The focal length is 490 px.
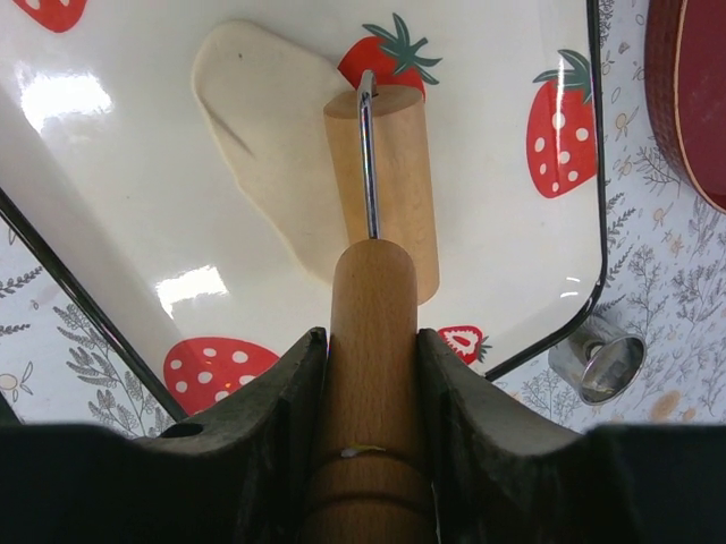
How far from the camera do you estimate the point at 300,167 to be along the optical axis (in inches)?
8.66

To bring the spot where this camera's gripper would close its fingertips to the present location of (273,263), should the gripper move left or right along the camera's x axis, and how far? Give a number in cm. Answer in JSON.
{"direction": "left", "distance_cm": 4.5}

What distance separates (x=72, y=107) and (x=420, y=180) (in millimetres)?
133

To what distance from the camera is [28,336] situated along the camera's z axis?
212mm

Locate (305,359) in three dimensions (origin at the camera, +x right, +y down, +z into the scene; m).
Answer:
(-0.013, 0.020, 0.114)

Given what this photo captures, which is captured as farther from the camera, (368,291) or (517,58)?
(517,58)

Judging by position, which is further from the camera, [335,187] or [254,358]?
[254,358]

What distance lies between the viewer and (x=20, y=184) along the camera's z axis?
18.5 cm

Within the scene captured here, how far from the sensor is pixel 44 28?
0.547 feet

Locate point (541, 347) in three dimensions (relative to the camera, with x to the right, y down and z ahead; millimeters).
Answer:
(122, 51, 331)

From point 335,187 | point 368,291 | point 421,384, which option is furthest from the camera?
point 335,187

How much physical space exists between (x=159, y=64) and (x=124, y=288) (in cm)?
9.5

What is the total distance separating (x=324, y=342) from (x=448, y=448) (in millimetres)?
78

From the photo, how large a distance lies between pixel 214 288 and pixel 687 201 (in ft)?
1.069

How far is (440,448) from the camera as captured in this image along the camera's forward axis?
7.1 centimetres

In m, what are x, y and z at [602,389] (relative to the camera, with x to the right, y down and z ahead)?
(0.178, 0.087, 0.358)

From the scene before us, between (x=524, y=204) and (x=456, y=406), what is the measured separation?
0.721 ft

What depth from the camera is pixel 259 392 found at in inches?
3.72

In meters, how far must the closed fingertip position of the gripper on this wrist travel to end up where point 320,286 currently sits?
0.107

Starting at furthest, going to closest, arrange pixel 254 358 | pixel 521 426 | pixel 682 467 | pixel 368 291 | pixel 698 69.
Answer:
pixel 698 69
pixel 254 358
pixel 368 291
pixel 521 426
pixel 682 467

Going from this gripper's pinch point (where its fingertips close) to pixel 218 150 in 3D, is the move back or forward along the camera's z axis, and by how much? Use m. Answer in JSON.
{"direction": "forward", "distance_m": 0.056}

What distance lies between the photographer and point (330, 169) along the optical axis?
0.740 feet

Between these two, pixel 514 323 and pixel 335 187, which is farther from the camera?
pixel 514 323

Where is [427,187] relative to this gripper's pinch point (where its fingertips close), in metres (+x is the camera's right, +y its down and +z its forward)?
(0.025, -0.056, 0.059)

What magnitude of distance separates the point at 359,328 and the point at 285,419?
55 millimetres

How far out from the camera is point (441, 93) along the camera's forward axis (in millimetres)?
231

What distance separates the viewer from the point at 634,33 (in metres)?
0.261
